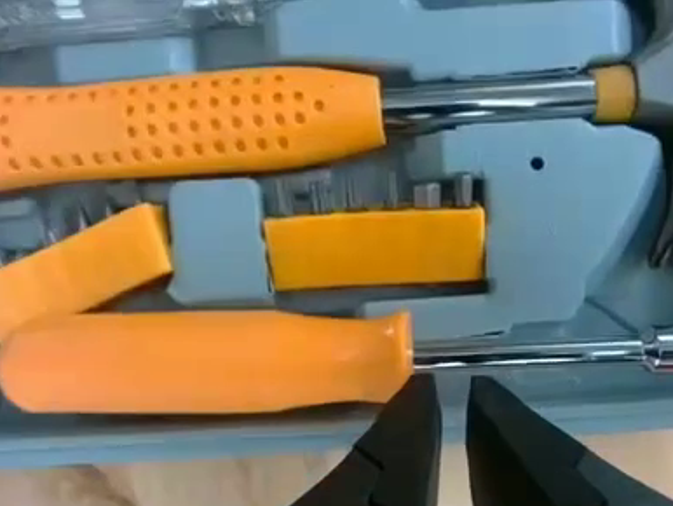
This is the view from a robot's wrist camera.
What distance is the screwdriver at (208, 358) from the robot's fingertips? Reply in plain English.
The fingertips are 5.7cm from the screwdriver at (208, 358).
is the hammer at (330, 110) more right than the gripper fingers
no
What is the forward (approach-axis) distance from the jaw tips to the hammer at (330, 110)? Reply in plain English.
Approx. 3.3cm.
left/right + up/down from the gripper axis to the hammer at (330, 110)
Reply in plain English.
You'd move 2.9cm left and 5.3cm up.
